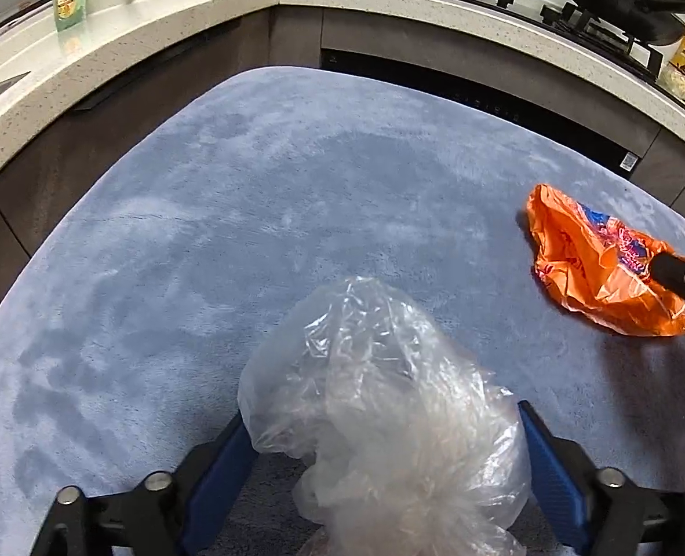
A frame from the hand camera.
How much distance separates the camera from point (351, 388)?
About 3.1 inches.

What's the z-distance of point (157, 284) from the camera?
About 5.7 inches.

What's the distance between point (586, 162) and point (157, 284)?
About 13.2 inches.

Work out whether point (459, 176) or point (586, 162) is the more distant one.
Point (586, 162).

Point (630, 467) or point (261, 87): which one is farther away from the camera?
Point (261, 87).

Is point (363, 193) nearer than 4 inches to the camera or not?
Nope.

